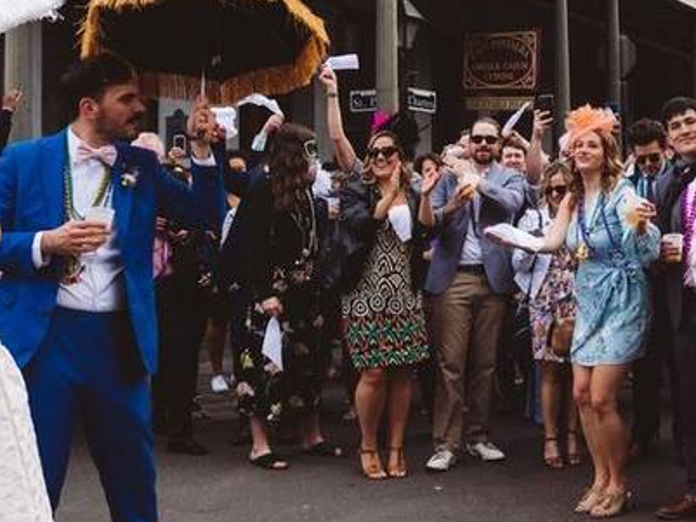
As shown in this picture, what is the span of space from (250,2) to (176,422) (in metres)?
3.63

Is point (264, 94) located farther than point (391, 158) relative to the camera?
No

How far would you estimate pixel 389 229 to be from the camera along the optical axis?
682 cm

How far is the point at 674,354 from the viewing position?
5940mm

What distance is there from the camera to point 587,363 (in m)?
5.85

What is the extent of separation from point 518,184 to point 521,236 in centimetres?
114

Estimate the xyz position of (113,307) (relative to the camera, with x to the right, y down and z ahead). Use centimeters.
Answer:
(-84, 16, 407)

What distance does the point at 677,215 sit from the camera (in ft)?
19.4

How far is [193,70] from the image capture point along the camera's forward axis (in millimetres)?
5051

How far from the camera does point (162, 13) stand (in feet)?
15.8

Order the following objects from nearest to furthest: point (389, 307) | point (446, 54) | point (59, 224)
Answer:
point (59, 224)
point (389, 307)
point (446, 54)

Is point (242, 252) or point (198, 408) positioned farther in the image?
point (198, 408)

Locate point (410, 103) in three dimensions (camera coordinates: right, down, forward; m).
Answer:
(0.63, -1.60, 10.96)

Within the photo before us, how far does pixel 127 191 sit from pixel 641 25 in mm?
20776

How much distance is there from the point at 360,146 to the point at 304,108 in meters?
1.68

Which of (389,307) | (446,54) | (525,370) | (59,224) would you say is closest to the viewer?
(59,224)

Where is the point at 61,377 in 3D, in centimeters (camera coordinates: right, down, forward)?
(-100, 40, 399)

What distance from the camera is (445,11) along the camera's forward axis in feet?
56.6

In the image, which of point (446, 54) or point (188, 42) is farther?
point (446, 54)

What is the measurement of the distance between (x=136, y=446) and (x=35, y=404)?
0.39m

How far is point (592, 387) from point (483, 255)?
1542mm

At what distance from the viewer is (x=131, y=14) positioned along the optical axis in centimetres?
478

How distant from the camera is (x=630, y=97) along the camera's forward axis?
26.6 metres
